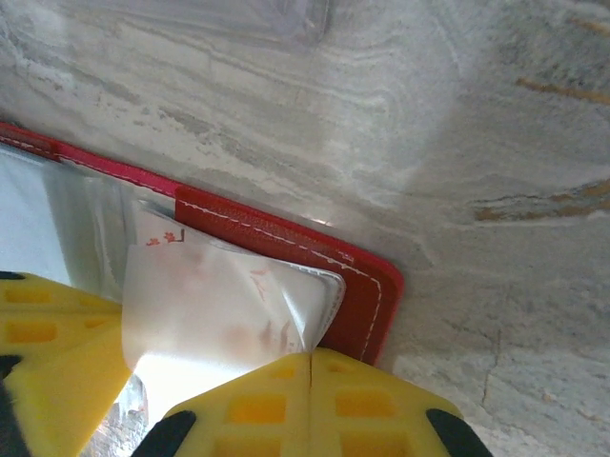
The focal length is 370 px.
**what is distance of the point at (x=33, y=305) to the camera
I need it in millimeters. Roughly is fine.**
Maybe 99 mm.

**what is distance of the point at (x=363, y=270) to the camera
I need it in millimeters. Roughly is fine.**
Maybe 79 mm.

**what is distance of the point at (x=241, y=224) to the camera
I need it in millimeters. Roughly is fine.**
Maybe 88 mm.

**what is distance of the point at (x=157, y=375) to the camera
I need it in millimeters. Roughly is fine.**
Maybe 113 mm.

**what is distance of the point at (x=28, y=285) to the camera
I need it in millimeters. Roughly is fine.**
Maybe 105 mm.

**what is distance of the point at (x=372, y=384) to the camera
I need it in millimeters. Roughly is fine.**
Maybe 72 mm.

